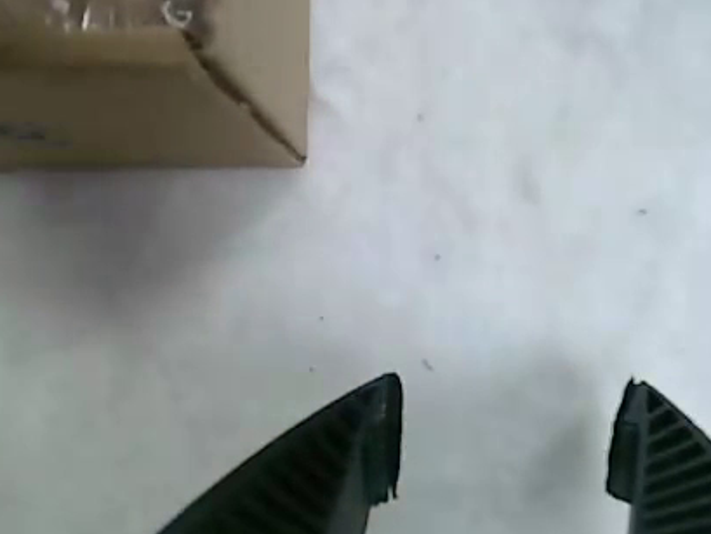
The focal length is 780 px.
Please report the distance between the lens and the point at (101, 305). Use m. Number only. 0.181
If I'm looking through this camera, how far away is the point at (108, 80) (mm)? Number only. 124
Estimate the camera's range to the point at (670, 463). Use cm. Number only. 11.0
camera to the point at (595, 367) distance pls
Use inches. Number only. 6.3
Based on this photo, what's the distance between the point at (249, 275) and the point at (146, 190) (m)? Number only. 0.031
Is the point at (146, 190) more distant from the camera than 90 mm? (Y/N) Y
